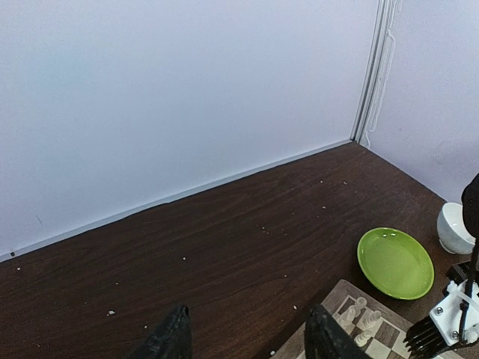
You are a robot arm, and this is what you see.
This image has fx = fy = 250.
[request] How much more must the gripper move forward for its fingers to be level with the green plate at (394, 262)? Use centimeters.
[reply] approximately 22.0 centimeters
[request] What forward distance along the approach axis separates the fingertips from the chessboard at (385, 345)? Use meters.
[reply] approximately 0.074 meters
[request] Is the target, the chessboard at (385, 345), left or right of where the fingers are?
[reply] right
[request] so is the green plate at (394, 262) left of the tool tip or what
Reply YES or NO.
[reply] NO
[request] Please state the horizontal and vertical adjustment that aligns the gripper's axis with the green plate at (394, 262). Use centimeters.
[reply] right by 24.9 centimeters, down by 18.1 centimeters
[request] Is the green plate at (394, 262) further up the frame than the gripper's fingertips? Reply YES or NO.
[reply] YES
